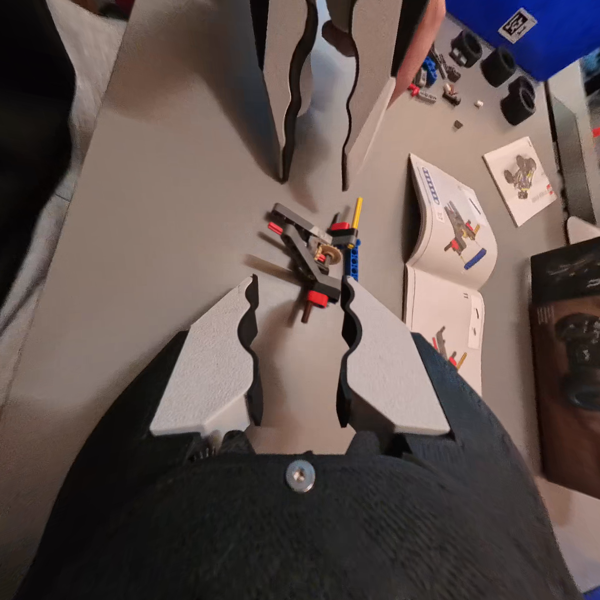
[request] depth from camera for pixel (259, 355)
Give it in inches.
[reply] 6.7 in
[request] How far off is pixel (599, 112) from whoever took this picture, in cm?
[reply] 181.2 cm
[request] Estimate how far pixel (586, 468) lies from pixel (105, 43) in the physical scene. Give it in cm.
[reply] 58.1 cm
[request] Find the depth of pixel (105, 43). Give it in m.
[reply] 0.218 m
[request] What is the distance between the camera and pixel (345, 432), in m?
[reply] 0.185 m
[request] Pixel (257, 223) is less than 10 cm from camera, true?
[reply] No
